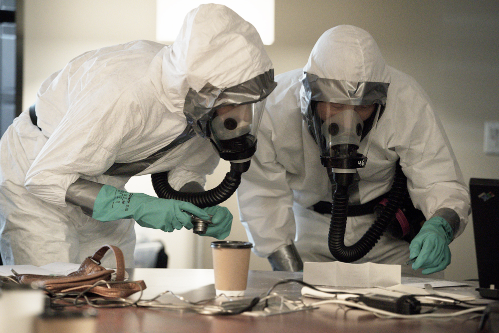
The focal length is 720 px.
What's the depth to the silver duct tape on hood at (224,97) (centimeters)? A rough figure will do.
roughly 181 centimeters
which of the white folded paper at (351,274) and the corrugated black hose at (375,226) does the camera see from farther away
the corrugated black hose
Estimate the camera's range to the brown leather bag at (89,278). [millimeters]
roughly 1415 millimeters
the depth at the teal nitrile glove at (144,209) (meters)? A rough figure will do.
roughly 1.84 meters
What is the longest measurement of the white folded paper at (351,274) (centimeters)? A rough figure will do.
roughly 21 centimeters
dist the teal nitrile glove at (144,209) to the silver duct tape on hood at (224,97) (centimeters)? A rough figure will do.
roughly 35 centimeters
